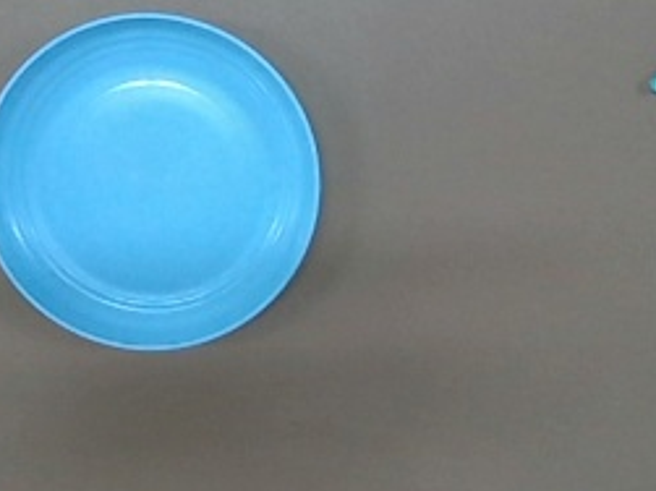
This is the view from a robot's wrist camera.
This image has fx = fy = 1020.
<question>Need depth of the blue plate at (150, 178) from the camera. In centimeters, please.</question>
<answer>60.6</answer>
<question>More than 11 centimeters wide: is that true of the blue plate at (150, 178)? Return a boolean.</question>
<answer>True</answer>
